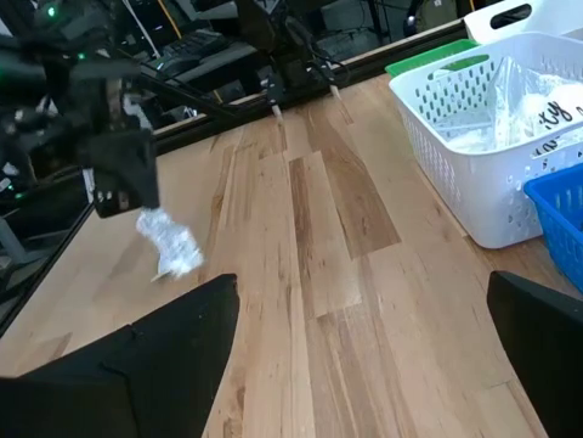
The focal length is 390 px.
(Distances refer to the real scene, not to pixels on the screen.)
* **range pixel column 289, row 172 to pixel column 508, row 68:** 11.0 in
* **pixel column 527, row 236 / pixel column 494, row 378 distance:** 4.3 in
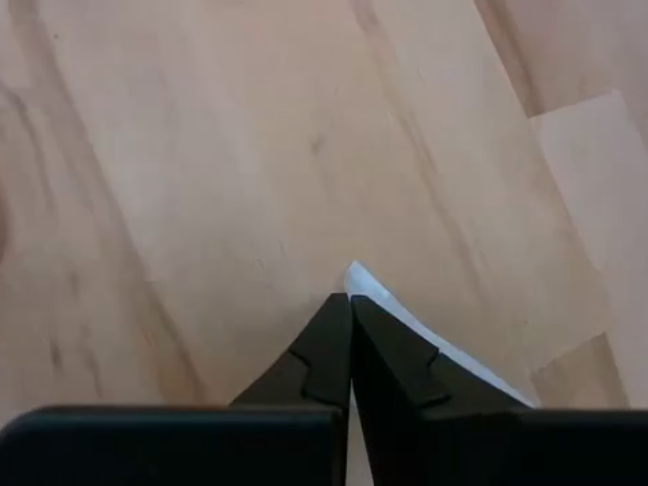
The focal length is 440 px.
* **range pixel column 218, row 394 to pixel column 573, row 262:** 4.2 in
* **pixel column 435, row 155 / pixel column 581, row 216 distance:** 2.1 in
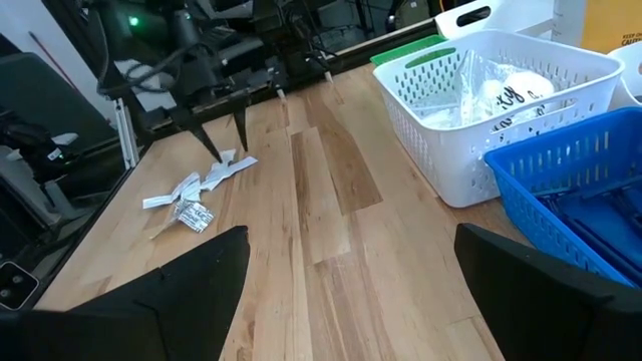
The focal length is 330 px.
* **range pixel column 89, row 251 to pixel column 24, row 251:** 93.9 in
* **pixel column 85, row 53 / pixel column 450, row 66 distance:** 25.3 in
